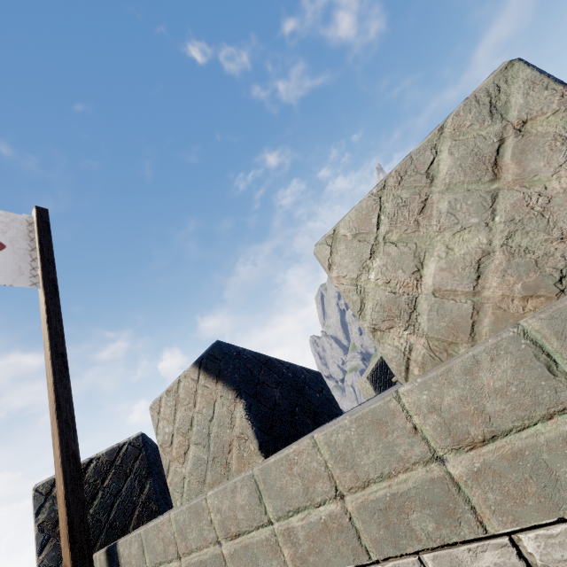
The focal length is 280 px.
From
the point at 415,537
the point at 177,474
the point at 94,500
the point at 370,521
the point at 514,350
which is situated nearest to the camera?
the point at 514,350

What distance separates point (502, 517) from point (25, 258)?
214 inches

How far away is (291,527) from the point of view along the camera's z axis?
1491 mm

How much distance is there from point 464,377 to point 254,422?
5.07 feet

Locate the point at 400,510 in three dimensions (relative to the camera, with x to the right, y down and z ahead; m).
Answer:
(0.49, 0.94, 1.18)

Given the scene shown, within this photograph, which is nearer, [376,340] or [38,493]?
[376,340]

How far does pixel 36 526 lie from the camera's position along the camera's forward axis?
3271mm

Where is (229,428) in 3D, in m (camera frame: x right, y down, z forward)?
(-0.43, 1.14, 2.23)

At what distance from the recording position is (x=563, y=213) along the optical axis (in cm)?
115

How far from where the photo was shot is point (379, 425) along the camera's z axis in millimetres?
1259

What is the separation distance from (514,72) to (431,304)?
1.12 m

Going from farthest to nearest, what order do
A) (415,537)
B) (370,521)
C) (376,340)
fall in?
(376,340)
(370,521)
(415,537)

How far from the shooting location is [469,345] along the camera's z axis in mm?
1312

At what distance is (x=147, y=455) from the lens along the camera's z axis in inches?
144

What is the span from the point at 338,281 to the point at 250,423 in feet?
4.18

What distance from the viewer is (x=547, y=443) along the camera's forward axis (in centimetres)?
93

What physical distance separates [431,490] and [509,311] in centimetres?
81

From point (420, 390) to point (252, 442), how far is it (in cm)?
140

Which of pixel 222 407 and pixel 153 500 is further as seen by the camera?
pixel 153 500

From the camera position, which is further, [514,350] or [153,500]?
[153,500]

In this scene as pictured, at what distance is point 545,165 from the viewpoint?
3.92ft

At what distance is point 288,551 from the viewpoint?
1493 mm

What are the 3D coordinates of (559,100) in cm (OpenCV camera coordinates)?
(115, -77, 119)
